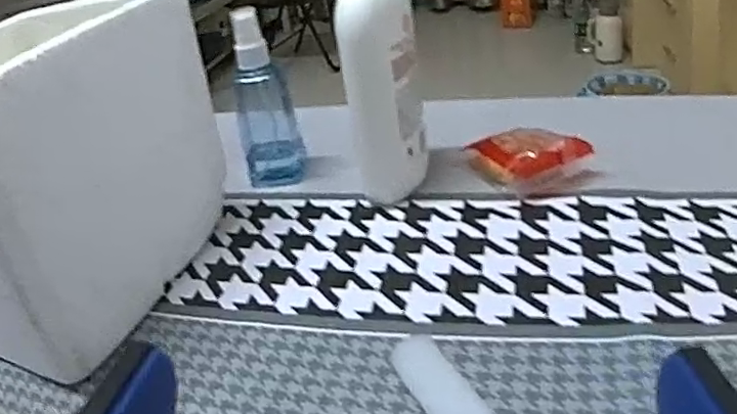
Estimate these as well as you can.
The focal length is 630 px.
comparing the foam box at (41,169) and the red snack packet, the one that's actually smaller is the red snack packet.
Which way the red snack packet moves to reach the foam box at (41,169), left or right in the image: left.
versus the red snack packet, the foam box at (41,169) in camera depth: closer
